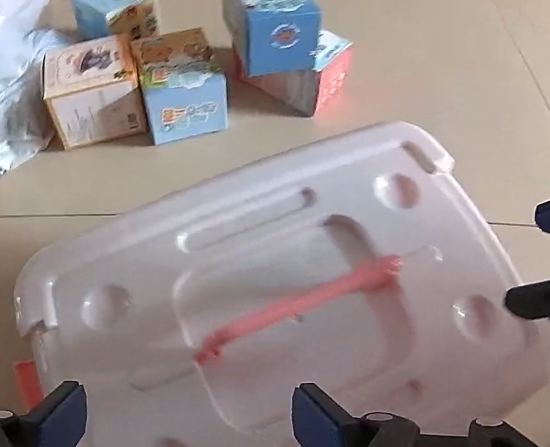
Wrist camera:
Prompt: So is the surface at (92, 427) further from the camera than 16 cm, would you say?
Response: yes

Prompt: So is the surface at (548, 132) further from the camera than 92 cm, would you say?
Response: no

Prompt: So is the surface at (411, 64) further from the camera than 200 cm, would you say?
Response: no

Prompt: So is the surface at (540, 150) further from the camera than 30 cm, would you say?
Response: yes

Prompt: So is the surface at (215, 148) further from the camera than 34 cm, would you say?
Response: yes

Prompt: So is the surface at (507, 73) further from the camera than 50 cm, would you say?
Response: yes

